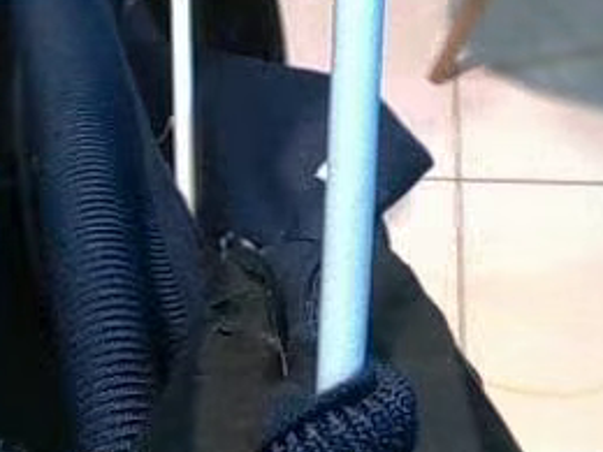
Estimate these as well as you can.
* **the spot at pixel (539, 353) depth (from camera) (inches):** 41.2
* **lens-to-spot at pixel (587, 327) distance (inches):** 41.9
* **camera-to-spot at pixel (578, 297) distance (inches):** 42.8
